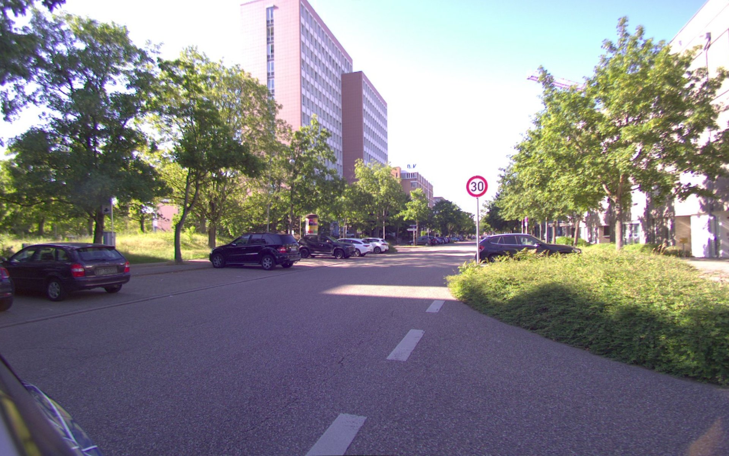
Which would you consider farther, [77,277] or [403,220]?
[403,220]

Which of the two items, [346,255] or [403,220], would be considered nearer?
[346,255]

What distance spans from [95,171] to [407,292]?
1702 centimetres

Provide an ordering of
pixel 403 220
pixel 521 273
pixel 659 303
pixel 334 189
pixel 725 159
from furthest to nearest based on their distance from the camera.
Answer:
pixel 403 220, pixel 334 189, pixel 725 159, pixel 521 273, pixel 659 303

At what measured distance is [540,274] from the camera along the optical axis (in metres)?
7.80

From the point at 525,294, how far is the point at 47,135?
70.0 ft

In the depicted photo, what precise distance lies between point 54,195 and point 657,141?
25.3m

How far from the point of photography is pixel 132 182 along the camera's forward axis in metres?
17.2

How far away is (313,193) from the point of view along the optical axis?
98.0 ft

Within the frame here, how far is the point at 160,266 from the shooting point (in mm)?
19929

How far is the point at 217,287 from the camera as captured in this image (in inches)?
499

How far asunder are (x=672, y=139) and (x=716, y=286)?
13.0 metres

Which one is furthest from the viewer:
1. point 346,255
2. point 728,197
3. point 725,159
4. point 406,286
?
point 346,255

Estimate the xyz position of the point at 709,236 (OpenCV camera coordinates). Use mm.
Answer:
(19382, 524, 20965)

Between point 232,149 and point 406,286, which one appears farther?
point 232,149

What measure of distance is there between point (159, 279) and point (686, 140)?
22140 millimetres

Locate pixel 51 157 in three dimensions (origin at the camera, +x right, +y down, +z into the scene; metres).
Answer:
(-14.26, -3.09, 17.56)

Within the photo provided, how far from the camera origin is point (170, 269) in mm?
17488

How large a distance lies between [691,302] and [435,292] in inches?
238

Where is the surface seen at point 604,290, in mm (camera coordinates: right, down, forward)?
(3854, 965, 5945)

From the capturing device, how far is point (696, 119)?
43.6 ft

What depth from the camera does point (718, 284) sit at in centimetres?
512

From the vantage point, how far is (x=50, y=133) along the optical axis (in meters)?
17.9
